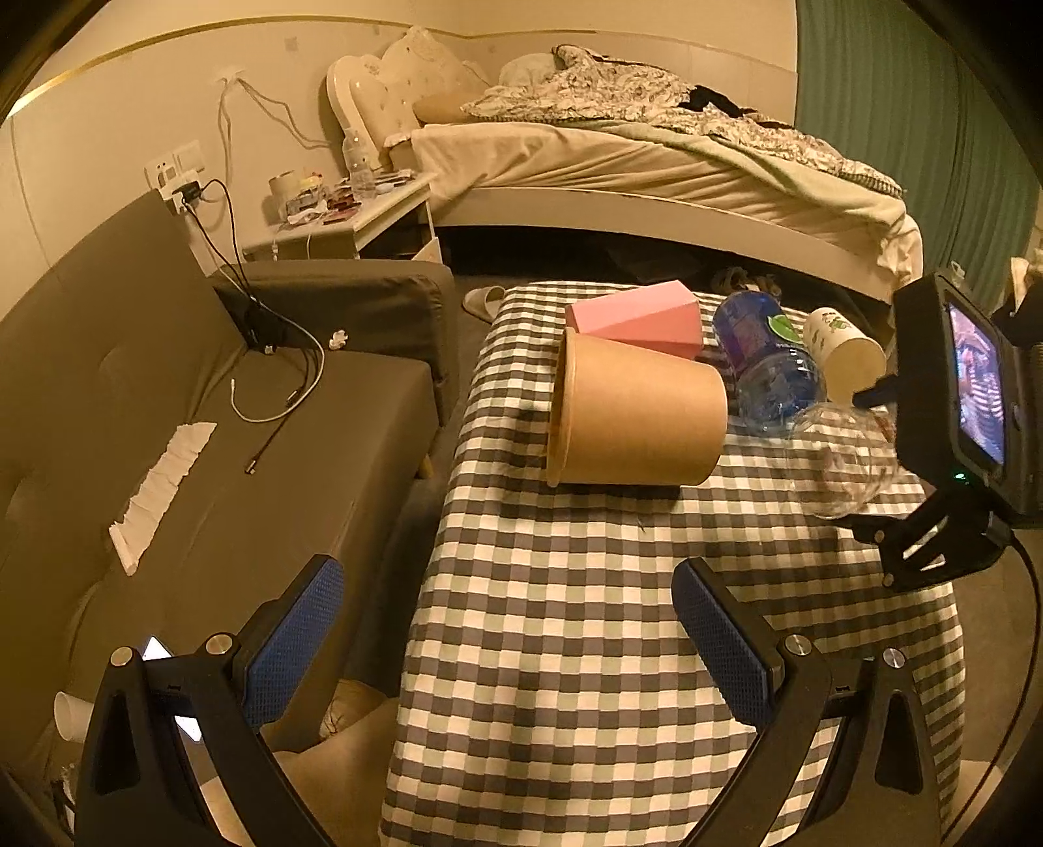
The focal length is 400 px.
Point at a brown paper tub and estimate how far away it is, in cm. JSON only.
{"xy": [636, 417], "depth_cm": 18.3}
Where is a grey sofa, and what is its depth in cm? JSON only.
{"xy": [196, 417], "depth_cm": 61.4}
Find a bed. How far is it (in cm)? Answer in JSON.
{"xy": [652, 163], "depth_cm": 91.9}
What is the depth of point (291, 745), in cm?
34.5
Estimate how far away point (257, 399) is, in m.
0.63
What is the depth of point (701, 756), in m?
0.14
